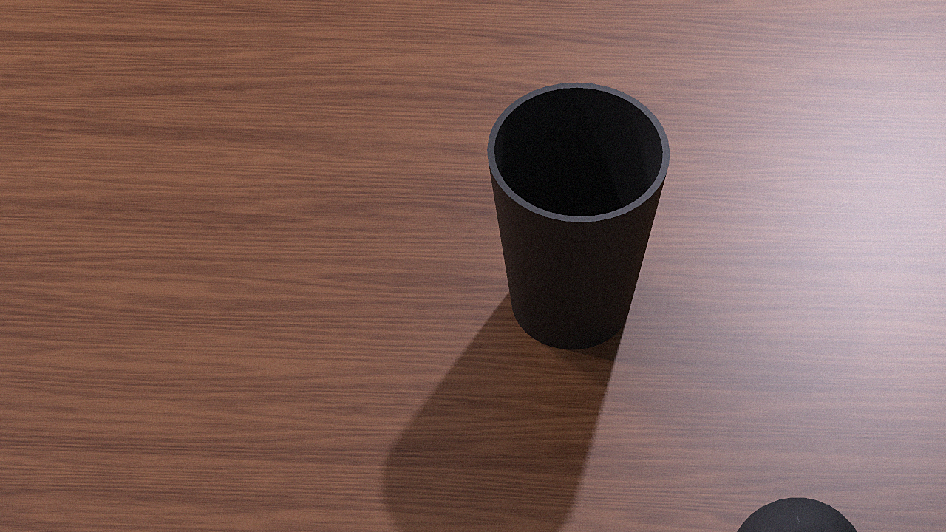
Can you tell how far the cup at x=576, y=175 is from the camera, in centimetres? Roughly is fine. Maybe 111 centimetres.
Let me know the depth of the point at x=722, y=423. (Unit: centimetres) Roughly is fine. That's 109 centimetres.
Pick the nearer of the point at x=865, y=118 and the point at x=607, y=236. The closer one is the point at x=607, y=236.
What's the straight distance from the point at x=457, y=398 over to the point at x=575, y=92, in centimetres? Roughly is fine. Looks like 15 centimetres.
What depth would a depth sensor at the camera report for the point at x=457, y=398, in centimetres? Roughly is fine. I'd say 110 centimetres.
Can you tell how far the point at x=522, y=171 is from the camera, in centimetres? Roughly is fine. 109 centimetres.
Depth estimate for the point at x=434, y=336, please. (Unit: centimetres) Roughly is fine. Estimated at 112 centimetres.
